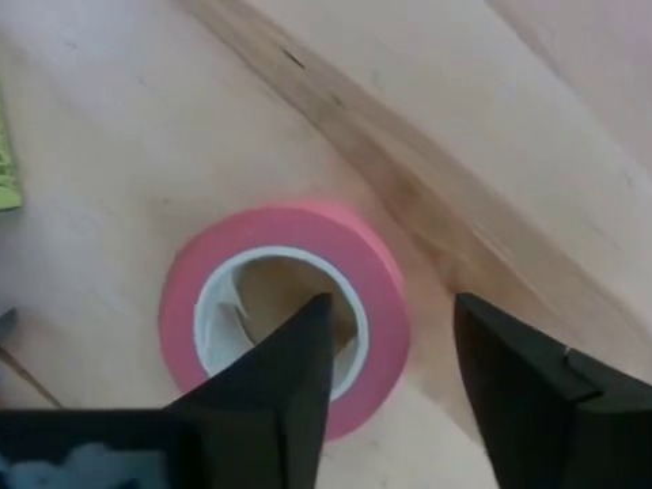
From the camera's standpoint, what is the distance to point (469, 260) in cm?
12.6

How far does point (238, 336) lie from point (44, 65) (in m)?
0.094

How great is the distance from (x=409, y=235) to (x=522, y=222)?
0.105ft

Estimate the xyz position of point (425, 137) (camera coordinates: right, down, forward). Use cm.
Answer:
(2.8, -2.9, 12.0)

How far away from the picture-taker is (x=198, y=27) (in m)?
0.123

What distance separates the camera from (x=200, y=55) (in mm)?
124

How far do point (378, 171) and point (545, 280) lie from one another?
0.193ft

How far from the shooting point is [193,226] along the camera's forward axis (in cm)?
13.3

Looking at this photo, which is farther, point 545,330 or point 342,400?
point 545,330

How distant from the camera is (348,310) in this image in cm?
12.5

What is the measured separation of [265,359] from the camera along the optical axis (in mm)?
72

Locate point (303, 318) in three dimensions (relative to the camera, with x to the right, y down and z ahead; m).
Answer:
(-0.004, 0.015, 0.090)

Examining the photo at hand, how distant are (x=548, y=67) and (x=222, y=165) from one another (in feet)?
0.305

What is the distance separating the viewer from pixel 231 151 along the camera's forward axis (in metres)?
0.127

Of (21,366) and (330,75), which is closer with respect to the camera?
(330,75)

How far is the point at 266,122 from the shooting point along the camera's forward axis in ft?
0.409

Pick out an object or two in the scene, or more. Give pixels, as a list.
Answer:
- red-rimmed tape roll (287, 315)

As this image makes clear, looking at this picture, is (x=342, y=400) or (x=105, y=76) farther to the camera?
(x=105, y=76)
